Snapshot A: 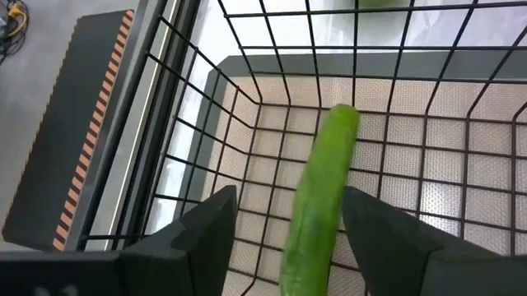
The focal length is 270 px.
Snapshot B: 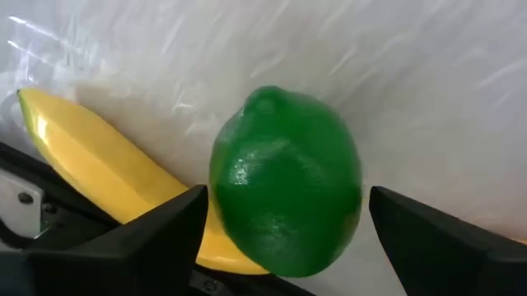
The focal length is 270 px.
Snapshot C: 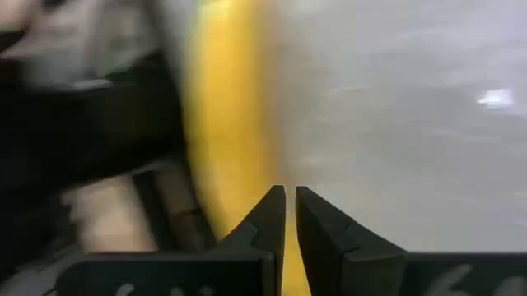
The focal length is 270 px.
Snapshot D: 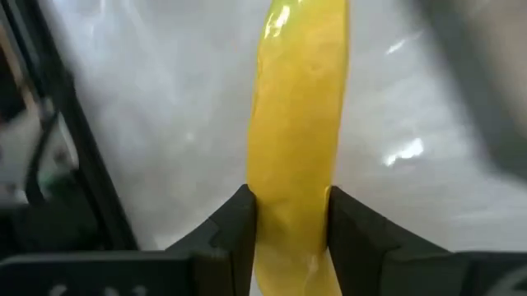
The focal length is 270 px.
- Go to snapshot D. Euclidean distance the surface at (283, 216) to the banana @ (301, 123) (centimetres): 3
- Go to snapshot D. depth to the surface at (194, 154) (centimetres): 18
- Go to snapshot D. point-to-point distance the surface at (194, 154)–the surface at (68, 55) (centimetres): 12
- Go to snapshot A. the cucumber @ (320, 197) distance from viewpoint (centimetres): 18
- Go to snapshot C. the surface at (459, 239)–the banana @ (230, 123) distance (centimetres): 13
